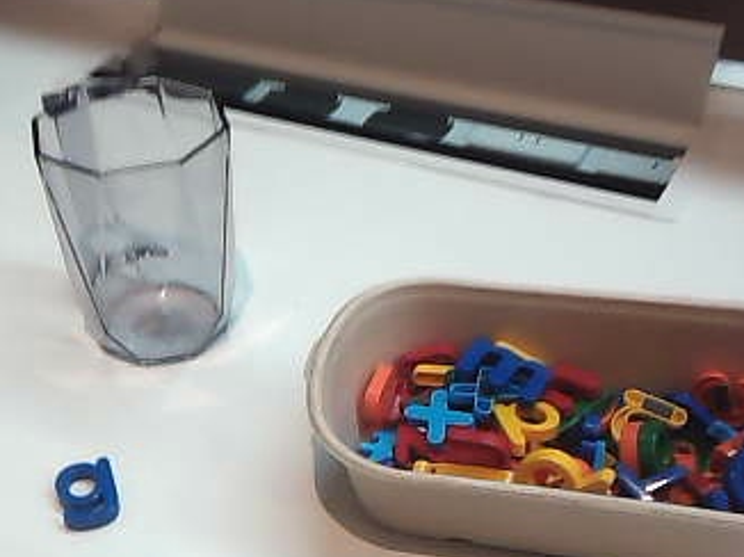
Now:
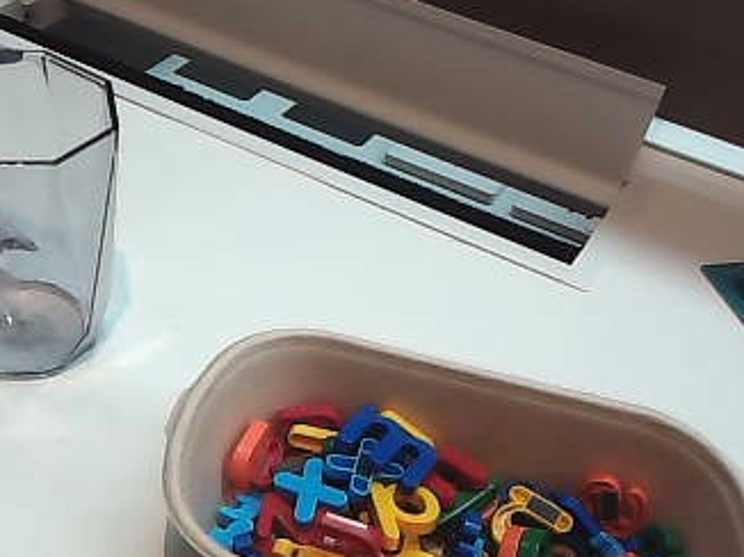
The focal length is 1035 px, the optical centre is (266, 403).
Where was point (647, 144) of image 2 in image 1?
[715, 86]
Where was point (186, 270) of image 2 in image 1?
[298, 257]
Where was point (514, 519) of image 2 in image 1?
[631, 419]
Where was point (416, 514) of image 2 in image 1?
[539, 424]
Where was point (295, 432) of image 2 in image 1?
[418, 371]
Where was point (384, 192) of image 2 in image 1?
[471, 165]
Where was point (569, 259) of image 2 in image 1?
[654, 197]
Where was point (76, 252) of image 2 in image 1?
[204, 248]
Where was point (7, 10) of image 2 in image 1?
[108, 64]
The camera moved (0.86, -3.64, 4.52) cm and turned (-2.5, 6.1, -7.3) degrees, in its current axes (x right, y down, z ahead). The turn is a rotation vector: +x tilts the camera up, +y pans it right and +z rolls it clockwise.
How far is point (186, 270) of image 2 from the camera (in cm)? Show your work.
Match in image 1: (298, 257)
Lens distortion: small
Without the rotation = (298, 257) rotated by (2.5, -6.1, 7.3) degrees = (209, 209)
Shift in y = 209 − 270 = -61 px
Pixels from centre = 209 − 403 = -194 px
Depth = (focal length × move down − pixels from centre × move ahead) / shift = (1035 × (-3.64) − (-194) × 4.52) / (-61) = (-3767.4 − (-876.88)) / (-61) = -2890.52 / (-61) = 47.4 cm
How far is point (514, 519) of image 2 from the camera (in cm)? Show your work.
Match in image 1: (631, 419)
Lens distortion: small
Without the rotation = (631, 419) rotated by (2.5, -6.1, 7.3) degrees = (509, 412)
Shift in y = 412 − 519 = -107 px
Pixels from centre = 412 − 403 = 9 px
Depth = (focal length × move down − pixels from centre × move ahead) / shift = (1035 × (-3.64) − 9 × 4.52) / (-107) = (-3767.4 − 40.68) / (-107) = -3808.08 / (-107) = 35.6 cm
